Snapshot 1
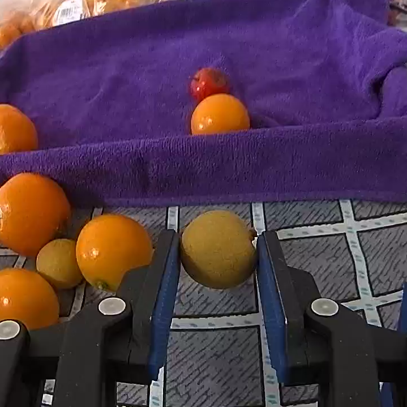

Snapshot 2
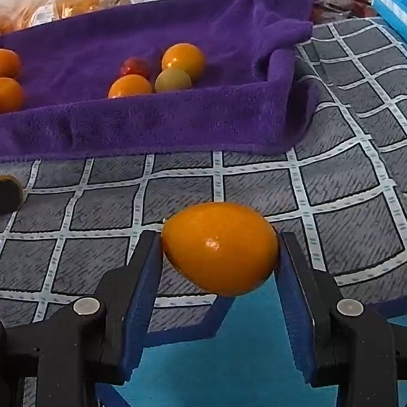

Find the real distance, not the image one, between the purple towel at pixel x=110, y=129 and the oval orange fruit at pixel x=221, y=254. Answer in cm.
13.5 cm
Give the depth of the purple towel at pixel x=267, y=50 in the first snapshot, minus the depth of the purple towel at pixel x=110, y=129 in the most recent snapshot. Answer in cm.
6.4 cm
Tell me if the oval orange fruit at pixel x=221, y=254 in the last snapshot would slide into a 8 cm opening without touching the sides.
Yes
